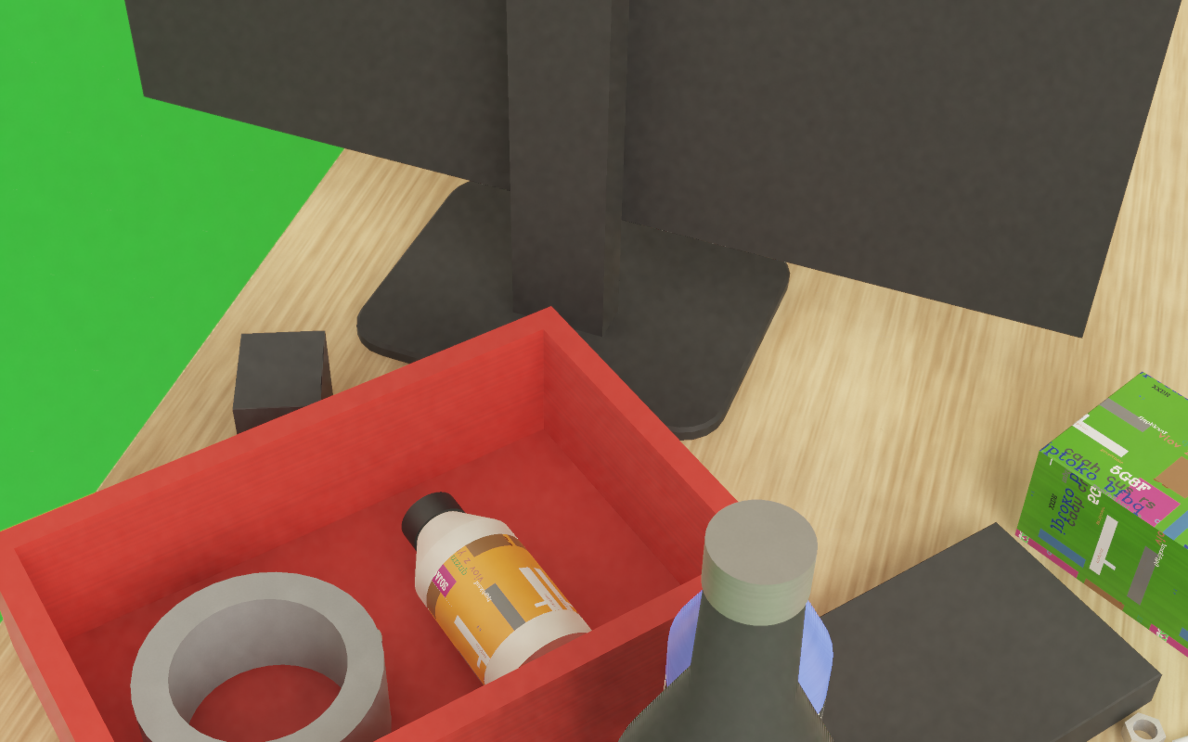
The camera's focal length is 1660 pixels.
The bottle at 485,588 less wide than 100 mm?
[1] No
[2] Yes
[2]
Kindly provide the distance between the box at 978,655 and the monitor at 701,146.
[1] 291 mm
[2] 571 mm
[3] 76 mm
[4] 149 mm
[1]
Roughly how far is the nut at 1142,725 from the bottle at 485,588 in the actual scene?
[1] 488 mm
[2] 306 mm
[2]
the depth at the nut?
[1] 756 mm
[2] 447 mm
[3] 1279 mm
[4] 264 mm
[1]
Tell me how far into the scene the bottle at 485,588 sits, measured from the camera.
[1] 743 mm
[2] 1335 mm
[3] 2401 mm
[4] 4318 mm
[1]
